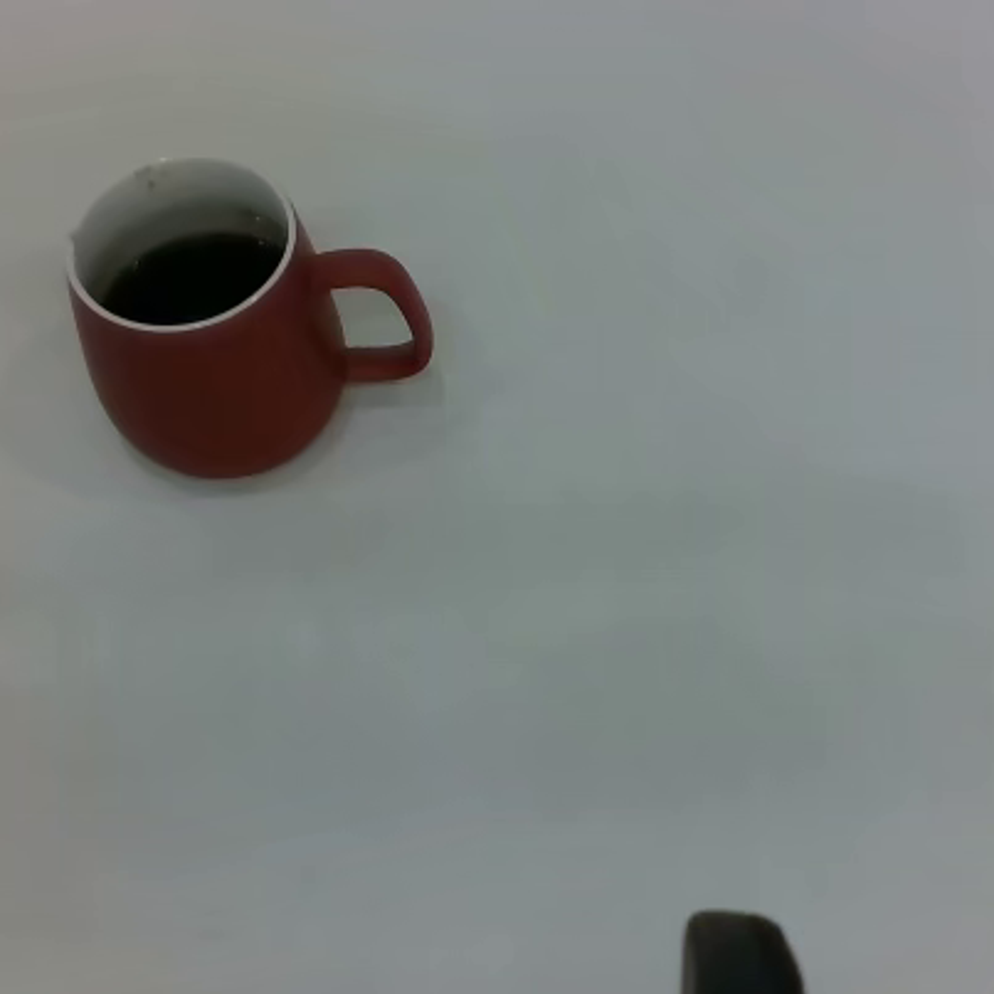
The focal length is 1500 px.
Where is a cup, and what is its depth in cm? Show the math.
Position in the image: (223, 395)
Endpoints: (139, 168), (317, 432)
Size in pixels = √((317 - 139)² + (432 - 168)²) = 318 px
True size ≈ 11.5 cm
Distance = focal length · true size / size in pixels = 1500 · 11.5 / 318 = 54.2 cm
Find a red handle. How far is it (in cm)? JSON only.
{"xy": [336, 270], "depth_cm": 54.0}
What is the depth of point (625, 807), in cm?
51.0
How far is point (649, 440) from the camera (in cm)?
58.5
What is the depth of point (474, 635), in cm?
54.3
